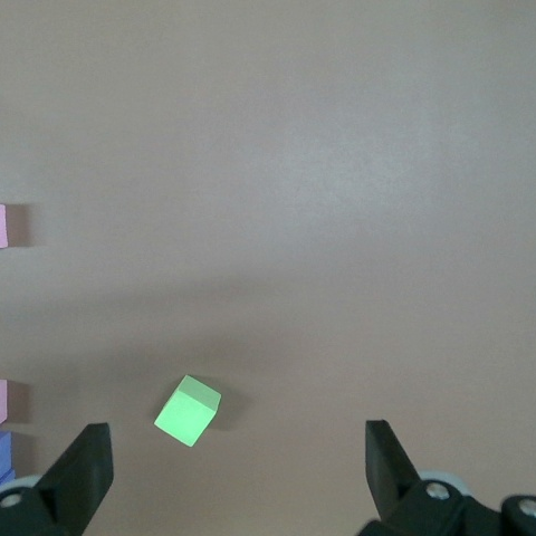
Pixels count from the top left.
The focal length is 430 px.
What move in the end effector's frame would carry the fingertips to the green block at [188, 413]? Left: 9.0 cm; down: 17.2 cm; forward: 38.0 cm.
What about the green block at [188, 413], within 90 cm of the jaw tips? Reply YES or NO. YES.
